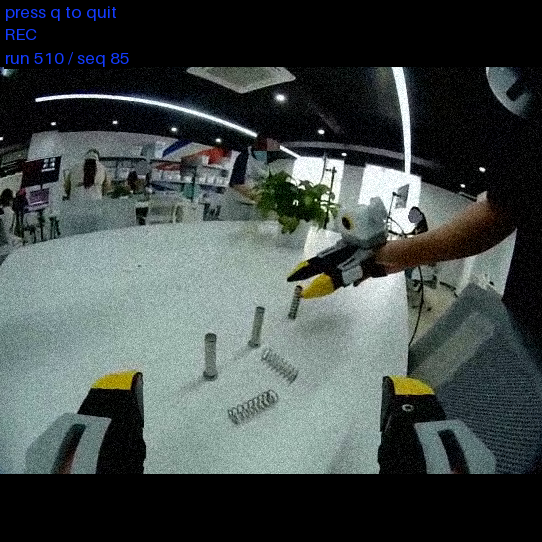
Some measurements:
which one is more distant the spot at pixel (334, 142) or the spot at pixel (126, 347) The spot at pixel (334, 142)
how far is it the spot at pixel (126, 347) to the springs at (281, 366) 20.0 cm
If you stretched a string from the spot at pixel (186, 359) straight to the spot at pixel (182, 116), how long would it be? 587.3 cm
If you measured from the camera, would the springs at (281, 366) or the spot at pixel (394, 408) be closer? The spot at pixel (394, 408)
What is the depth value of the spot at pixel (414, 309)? 241.6 cm
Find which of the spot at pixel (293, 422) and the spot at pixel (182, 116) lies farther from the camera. The spot at pixel (182, 116)
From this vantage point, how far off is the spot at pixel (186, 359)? 22.2 cm
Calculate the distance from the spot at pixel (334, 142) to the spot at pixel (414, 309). 419.1 cm
